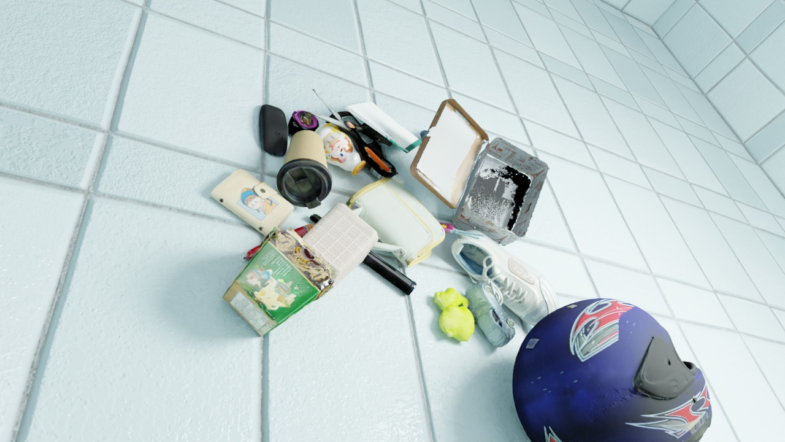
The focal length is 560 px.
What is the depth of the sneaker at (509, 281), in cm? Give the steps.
Opposite edges: (454, 230), (551, 312)
True size across the view ≈ 23.2 cm
Apparent size = √((551 − 454)² + (312 − 230)²) = 127 px
Depth = focal length × true size ÷ apparent size = 560 × 23.2 ÷ 127 = 102.3 cm
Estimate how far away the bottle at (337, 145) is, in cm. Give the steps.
Opposite edges: (323, 124), (354, 175)
True size across the view ≈ 11.2 cm
Apparent size = √((354 − 323)² + (175 − 124)²) = 60 px
Depth = focal length × true size ÷ apparent size = 560 × 11.2 ÷ 60 = 104.5 cm
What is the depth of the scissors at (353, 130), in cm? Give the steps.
Opposite edges: (313, 89), (395, 175)
True size across the view ≈ 22.5 cm
Apparent size = √((395 − 313)² + (175 − 89)²) = 119 px
Depth = focal length × true size ÷ apparent size = 560 × 22.5 ÷ 119 = 105.9 cm
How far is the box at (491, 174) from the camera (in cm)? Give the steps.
Opposite edges: (422, 140), (531, 217)
True size across the view ≈ 25.7 cm
Apparent size = √((531 − 422)² + (217 − 140)²) = 133 px
Depth = focal length × true size ÷ apparent size = 560 × 25.7 ÷ 133 = 108.2 cm
